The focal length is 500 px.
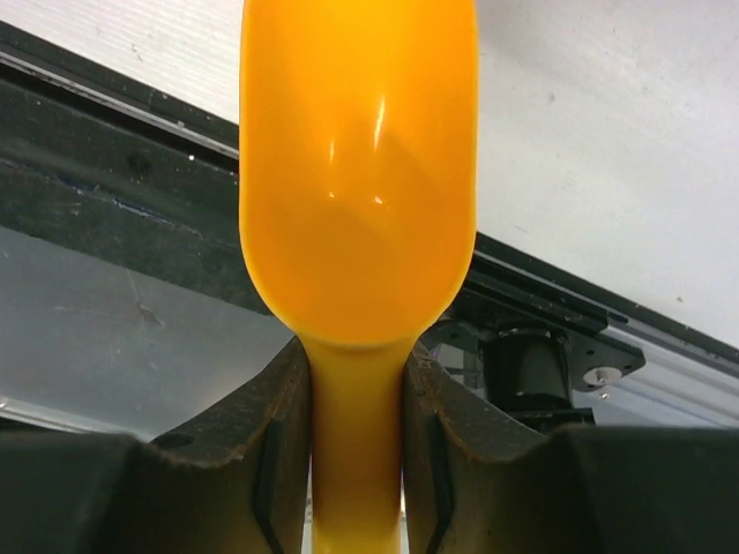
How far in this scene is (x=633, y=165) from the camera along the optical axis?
26.7cm

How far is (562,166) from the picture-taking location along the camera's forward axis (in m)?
0.272

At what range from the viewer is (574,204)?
291 mm

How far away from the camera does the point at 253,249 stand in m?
0.123

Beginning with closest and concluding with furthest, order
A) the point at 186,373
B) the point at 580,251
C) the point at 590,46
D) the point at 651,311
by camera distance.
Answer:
the point at 590,46, the point at 580,251, the point at 651,311, the point at 186,373

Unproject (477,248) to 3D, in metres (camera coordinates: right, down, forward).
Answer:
(0.071, -0.019, 0.329)

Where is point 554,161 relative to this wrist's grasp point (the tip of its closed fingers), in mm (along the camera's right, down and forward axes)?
(104, -80, 120)

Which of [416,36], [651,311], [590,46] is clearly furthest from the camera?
[651,311]

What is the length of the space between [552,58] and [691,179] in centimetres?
11.0

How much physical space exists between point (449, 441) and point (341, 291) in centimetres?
5.6

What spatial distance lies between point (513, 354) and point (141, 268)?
0.922 feet

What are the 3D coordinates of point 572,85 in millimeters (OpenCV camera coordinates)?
(96, -90, 236)

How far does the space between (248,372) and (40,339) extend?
0.671ft

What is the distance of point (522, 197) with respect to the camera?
291 millimetres

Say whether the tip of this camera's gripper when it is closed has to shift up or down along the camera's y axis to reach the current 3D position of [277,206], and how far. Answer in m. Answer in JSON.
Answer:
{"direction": "up", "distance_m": 0.035}

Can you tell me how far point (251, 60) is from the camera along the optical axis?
0.390ft

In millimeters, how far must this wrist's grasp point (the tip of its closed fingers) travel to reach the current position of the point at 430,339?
263

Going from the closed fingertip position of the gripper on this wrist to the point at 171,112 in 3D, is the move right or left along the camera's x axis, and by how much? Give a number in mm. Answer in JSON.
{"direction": "left", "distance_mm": 104}

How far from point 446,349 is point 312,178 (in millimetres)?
315

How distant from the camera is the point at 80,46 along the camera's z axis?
0.244 meters

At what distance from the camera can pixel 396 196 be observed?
0.390ft

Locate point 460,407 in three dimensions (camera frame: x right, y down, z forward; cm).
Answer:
(1.6, 2.3, 8.6)

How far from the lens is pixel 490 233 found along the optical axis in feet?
1.035

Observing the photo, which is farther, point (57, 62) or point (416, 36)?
point (57, 62)

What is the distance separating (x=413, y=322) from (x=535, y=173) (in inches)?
7.42

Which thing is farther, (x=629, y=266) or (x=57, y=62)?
(x=629, y=266)

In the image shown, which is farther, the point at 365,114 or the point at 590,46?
the point at 590,46
